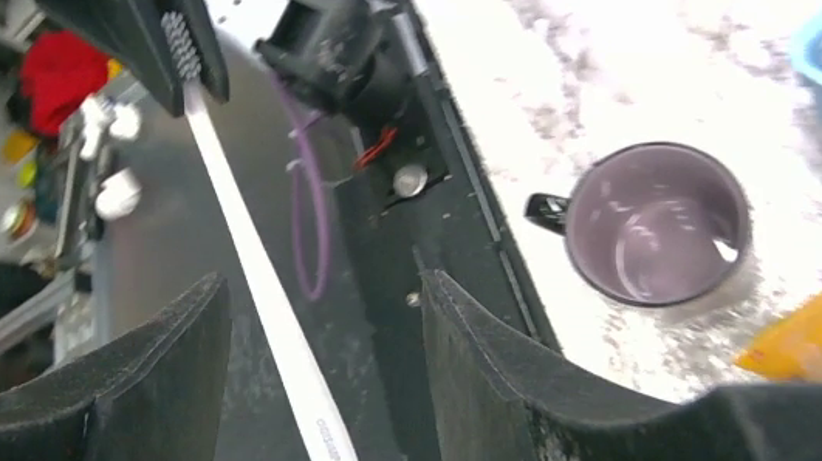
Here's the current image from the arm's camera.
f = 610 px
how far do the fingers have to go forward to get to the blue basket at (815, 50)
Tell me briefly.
Around 171 mm forward.
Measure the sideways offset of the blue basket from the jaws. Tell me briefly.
Looks like 240 mm right.
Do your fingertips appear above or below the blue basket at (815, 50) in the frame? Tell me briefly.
In the frame, the fingertips are below the blue basket at (815, 50).
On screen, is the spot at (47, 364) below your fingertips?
Yes.
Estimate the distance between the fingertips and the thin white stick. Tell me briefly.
Around 92 mm to the thin white stick.
